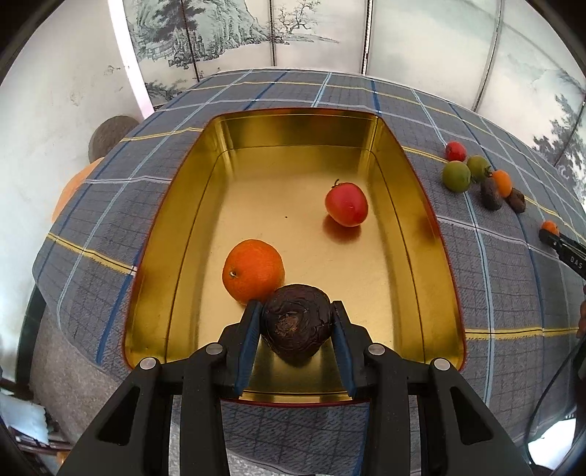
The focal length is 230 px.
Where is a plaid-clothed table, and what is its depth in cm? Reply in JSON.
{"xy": [110, 205], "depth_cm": 20.5}
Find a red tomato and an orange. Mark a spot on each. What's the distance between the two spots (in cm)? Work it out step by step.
Red tomato: pixel (346, 204), depth ≈ 15.7 cm
Orange: pixel (253, 270), depth ≈ 12.1 cm
Offset across the image ≈ 7.4 cm
Depth offset = 15.7 − 12.1 = 3.6 cm
Total distance = √(offset across the image² + depth offset²) = √(7.4² + 3.6²) = 8.2 cm
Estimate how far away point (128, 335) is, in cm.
9.0
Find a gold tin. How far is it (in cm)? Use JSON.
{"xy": [410, 190], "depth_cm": 14.7}
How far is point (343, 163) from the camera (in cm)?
21.7
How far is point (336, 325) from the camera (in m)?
0.097
